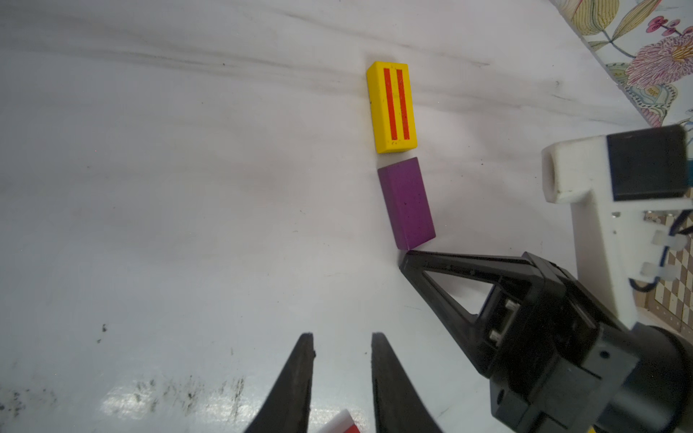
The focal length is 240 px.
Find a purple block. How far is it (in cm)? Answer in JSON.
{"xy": [400, 176], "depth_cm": 17.3}
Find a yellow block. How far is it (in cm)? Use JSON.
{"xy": [386, 75], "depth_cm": 16.9}
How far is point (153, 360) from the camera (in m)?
0.127
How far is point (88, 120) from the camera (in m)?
0.119
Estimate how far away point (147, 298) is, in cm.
12.7
